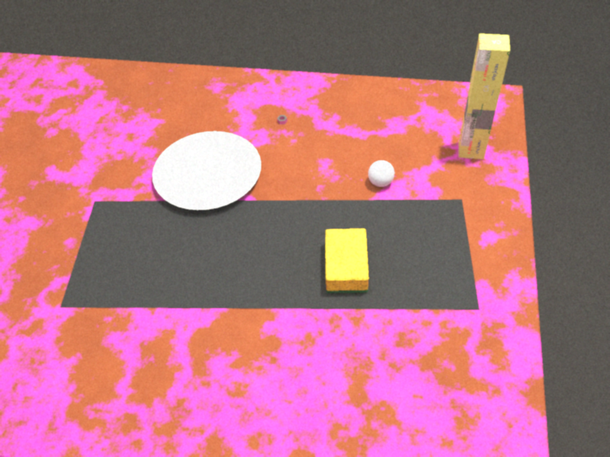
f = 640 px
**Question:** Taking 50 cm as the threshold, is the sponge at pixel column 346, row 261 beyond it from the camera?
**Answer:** yes

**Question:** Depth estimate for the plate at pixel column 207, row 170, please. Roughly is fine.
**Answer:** 110 cm or so.

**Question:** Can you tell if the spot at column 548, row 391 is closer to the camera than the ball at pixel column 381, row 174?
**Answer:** no

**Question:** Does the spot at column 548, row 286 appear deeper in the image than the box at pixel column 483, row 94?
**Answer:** yes

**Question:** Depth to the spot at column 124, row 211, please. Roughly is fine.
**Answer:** 106 cm.

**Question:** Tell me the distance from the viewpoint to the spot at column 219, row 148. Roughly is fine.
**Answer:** It's 113 cm away.

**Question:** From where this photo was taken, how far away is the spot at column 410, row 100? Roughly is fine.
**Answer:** It's about 120 cm away.

